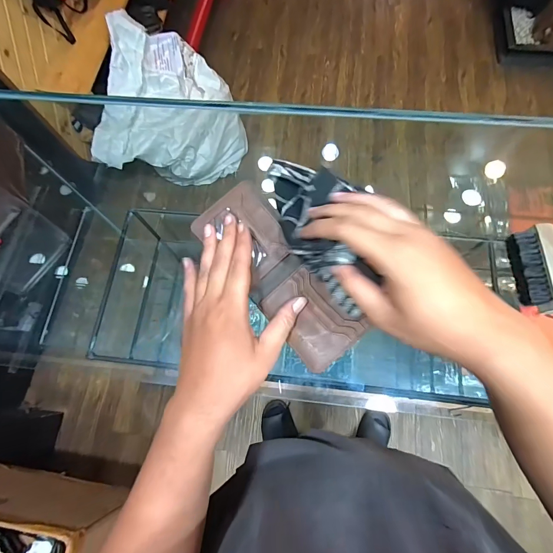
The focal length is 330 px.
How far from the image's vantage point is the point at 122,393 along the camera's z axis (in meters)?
1.56

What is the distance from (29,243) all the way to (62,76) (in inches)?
27.93

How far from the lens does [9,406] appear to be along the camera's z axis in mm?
1479

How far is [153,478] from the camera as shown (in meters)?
0.30

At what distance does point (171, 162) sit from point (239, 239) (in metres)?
1.43

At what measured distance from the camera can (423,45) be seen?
2201mm

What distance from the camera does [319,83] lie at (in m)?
2.14

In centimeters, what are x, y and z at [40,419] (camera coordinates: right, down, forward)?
(-100.6, 61.1, 142.1)

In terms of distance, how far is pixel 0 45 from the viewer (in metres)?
1.18

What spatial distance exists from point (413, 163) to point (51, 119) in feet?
5.96

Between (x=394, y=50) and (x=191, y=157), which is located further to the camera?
(x=394, y=50)

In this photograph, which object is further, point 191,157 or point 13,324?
point 191,157

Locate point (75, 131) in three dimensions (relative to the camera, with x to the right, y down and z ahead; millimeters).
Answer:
(-956, -692, 1561)

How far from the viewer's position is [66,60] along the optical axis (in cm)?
143.9

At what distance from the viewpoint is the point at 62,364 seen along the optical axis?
61.18 inches

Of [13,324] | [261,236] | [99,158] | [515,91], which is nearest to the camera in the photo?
[261,236]

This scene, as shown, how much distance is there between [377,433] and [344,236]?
1.34m

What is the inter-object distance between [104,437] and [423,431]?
1438mm

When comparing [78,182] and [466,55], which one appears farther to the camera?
[466,55]

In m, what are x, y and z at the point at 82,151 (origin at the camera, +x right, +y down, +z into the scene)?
(-0.950, -0.615, 1.608)

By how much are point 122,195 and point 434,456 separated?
6.633 ft

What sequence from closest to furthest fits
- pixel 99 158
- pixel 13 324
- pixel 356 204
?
pixel 356 204
pixel 13 324
pixel 99 158

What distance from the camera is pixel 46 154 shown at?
160.5cm
